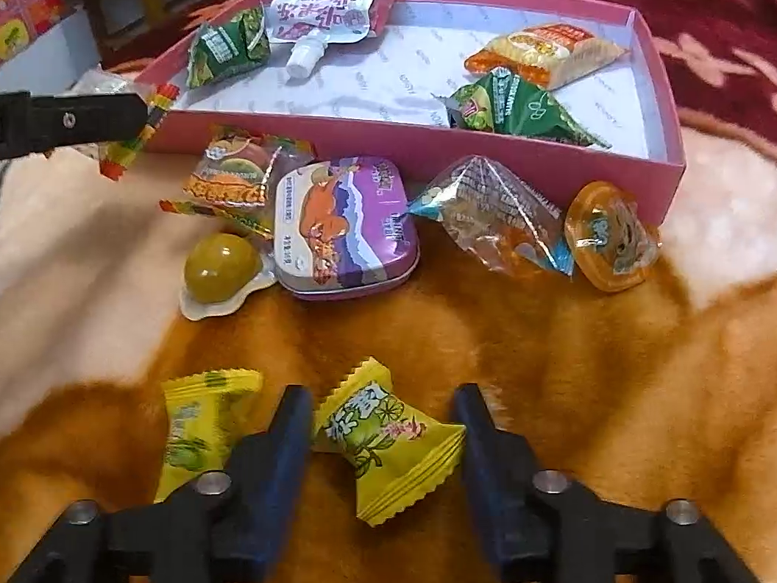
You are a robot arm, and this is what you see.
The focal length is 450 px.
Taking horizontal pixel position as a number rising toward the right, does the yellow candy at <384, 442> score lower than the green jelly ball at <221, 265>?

no

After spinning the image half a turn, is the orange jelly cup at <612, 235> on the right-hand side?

no

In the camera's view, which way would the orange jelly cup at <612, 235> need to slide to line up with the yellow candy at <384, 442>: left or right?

left

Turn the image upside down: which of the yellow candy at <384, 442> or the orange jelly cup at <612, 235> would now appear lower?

the orange jelly cup

